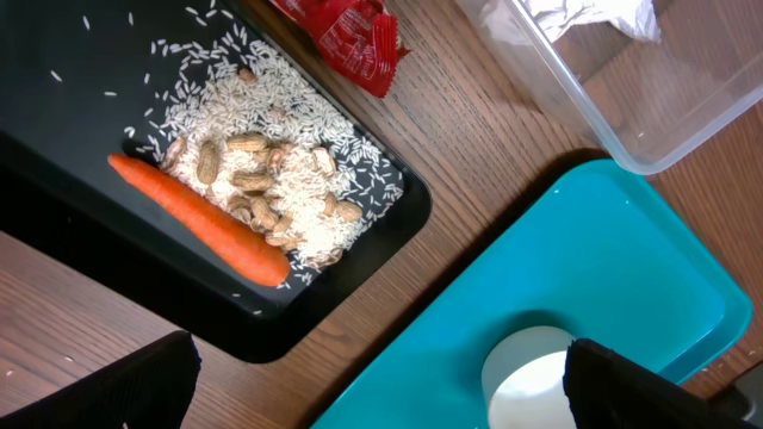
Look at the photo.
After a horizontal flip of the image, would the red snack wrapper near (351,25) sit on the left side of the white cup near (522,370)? No
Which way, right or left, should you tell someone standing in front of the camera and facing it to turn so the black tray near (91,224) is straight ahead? Right
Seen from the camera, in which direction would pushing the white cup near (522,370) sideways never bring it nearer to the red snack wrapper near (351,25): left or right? Right
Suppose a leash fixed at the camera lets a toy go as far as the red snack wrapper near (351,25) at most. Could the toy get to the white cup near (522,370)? No
